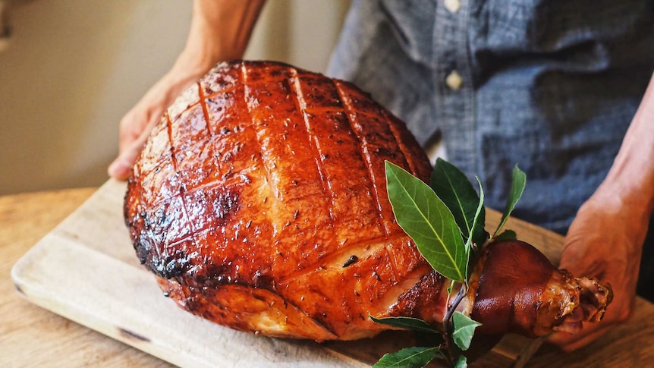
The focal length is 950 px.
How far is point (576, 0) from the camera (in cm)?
90.6
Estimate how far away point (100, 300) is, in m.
0.795
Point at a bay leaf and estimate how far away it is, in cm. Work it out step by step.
Pixel: (428, 223)
Edge pixels: (387, 161), (464, 281)
Apparent size = √((464 - 387)² + (281 - 161)²) = 143 px
True size ≈ 10.0 cm
Distance = focal length · true size / apparent size = 950 · 10.0 / 143 = 66.4 cm
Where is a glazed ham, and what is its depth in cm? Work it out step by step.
Pixel: (310, 217)
Edge pixels: (143, 152), (595, 319)
Apparent size = √((595 - 143)² + (319 - 152)²) = 482 px
True size ≈ 36.3 cm
Distance = focal length · true size / apparent size = 950 · 36.3 / 482 = 71.5 cm
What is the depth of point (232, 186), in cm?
71.6
